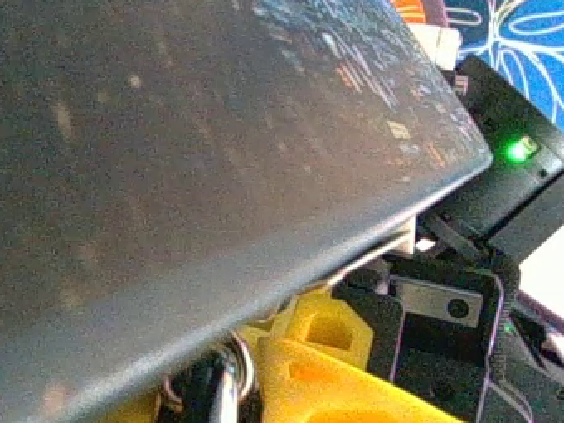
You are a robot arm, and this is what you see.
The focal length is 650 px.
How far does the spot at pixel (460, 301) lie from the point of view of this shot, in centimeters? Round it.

The camera is 20 cm from the spot at pixel (460, 301).

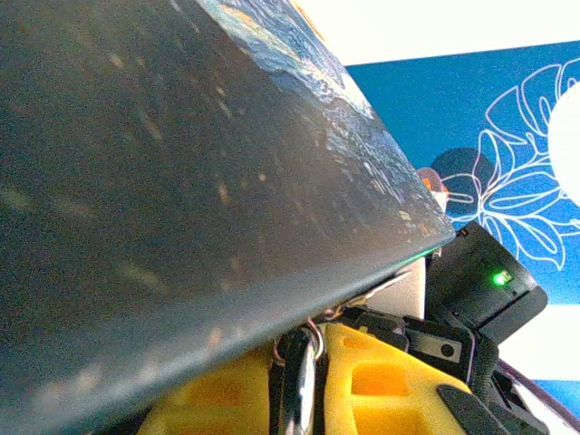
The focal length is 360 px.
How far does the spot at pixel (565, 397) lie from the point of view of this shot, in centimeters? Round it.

The camera is 59 cm from the spot at pixel (565, 397).

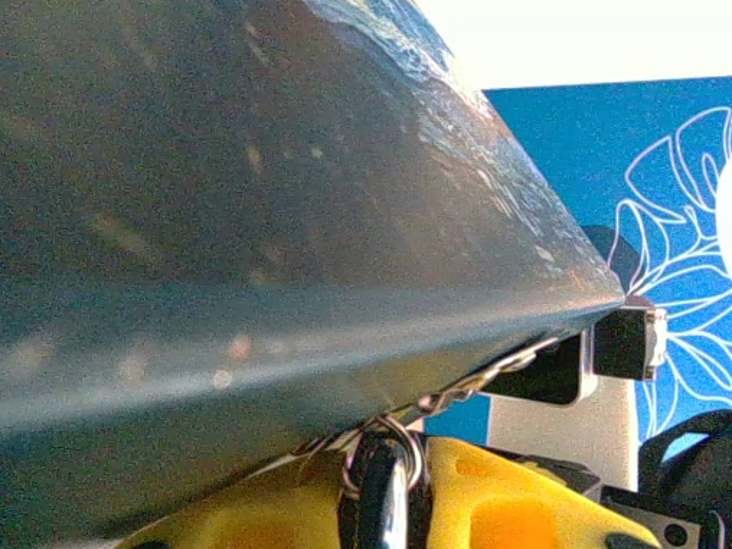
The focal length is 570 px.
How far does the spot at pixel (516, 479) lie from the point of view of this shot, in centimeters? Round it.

The camera is 8 cm from the spot at pixel (516, 479).

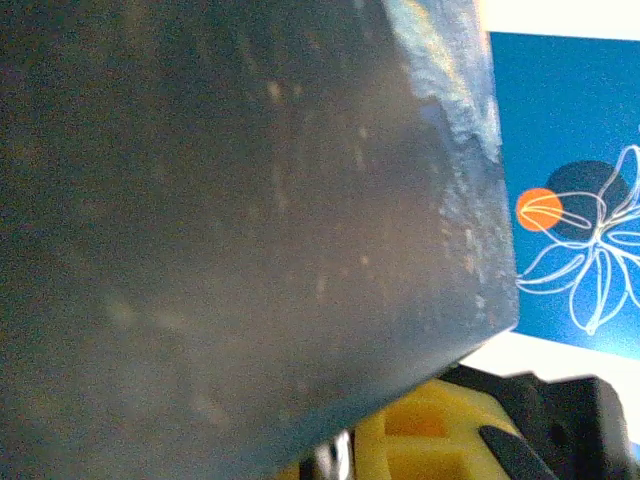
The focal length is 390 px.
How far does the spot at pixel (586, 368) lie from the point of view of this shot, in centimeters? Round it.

The camera is 57 cm from the spot at pixel (586, 368).

